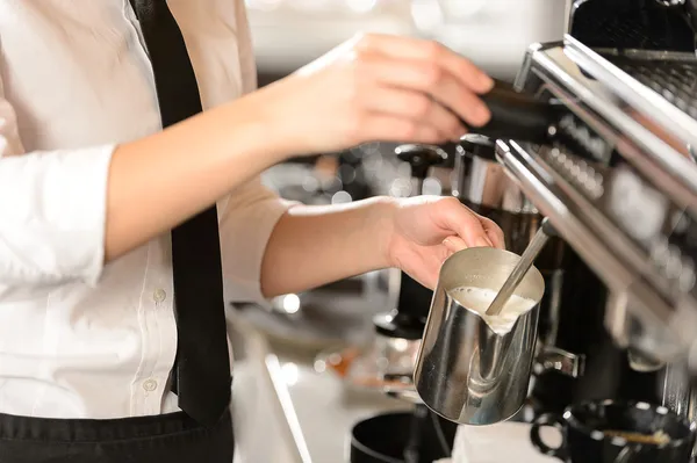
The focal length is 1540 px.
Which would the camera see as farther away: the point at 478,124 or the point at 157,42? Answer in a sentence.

The point at 157,42 is deeper.

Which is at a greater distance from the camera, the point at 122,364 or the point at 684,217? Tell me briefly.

Probably the point at 122,364.

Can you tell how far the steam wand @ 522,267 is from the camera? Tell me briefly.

About 1011 mm from the camera.

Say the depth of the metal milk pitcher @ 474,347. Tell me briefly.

1018 mm or so.

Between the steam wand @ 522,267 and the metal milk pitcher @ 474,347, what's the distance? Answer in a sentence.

It's about 62 mm.

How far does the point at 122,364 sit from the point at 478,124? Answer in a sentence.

It comes to 356 mm.

